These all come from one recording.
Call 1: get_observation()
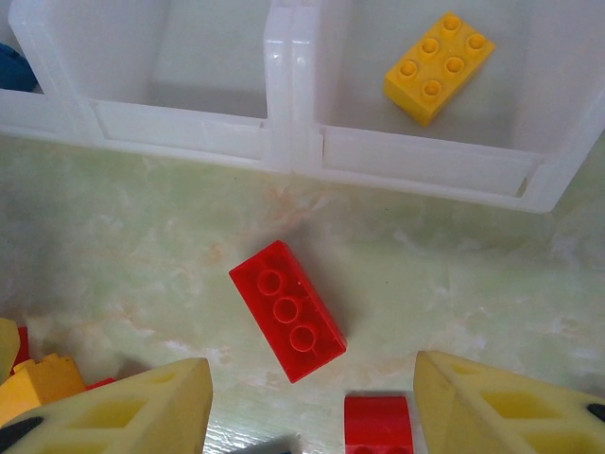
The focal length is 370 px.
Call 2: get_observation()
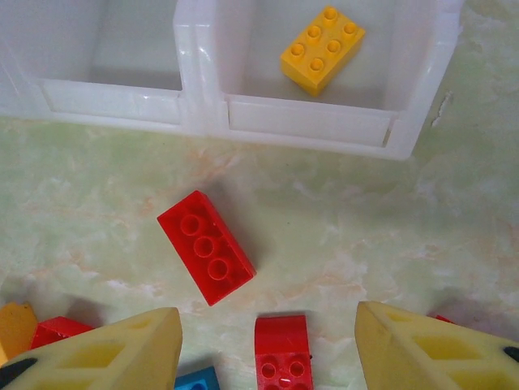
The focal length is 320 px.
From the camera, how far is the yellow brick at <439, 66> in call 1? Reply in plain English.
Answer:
About 18.5 cm from the camera.
